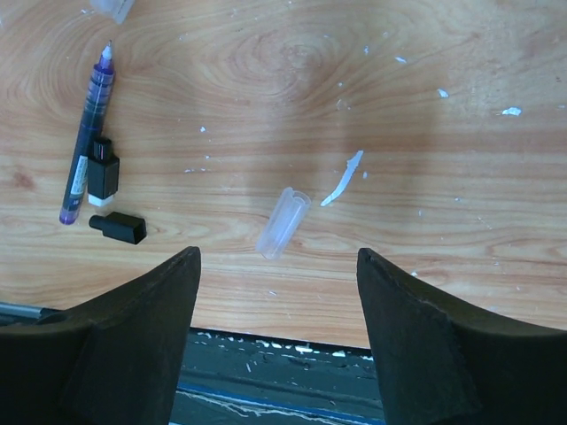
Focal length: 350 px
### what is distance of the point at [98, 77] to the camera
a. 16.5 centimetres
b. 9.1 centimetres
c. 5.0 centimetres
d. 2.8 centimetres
a.

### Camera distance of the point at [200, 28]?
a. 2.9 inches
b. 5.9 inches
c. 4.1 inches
b.

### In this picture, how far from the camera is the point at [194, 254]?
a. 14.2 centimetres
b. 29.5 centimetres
a.

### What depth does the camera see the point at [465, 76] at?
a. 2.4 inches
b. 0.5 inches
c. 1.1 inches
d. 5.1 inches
d.

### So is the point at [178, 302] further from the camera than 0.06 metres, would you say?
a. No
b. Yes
b.

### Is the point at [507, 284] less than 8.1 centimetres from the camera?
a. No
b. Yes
a.

